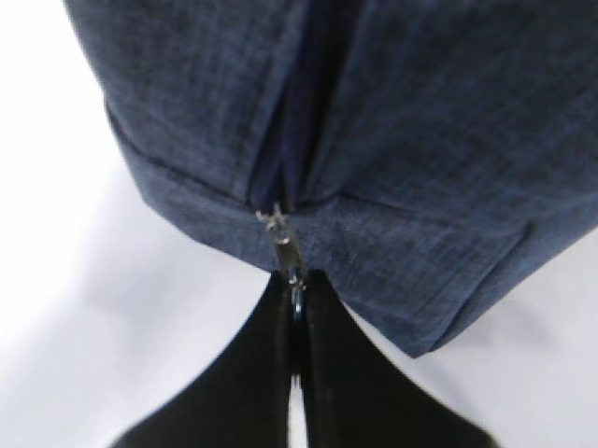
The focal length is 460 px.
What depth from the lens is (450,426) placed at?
0.06 m

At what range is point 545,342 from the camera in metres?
0.16

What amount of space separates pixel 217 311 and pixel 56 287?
0.267 ft

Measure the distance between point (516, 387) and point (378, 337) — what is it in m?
0.05

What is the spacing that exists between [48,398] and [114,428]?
0.03 metres

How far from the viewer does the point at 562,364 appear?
0.524ft

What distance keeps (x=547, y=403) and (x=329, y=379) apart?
0.391 ft

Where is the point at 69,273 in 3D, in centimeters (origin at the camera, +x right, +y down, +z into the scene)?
(-10.9, 3.2, 21.7)

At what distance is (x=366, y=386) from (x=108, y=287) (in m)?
0.17

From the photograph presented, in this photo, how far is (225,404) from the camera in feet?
0.22

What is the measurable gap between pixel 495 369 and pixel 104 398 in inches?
5.92

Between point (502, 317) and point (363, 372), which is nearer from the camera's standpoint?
point (363, 372)

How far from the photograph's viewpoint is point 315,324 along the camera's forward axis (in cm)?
9.1

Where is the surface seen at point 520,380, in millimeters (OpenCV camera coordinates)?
(76, 60, 160)

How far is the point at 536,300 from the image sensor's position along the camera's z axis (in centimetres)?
17.2

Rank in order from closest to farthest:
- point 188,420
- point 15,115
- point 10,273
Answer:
point 188,420, point 10,273, point 15,115

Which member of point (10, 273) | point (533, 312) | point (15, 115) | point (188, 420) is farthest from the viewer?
point (15, 115)

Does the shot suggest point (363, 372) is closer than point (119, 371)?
Yes

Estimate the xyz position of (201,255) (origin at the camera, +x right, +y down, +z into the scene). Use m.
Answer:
(-0.045, 0.022, 0.209)

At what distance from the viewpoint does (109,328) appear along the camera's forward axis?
200 millimetres

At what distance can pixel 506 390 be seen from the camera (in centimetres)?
15.9

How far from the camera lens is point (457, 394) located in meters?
0.16

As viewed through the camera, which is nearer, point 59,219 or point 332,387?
point 332,387
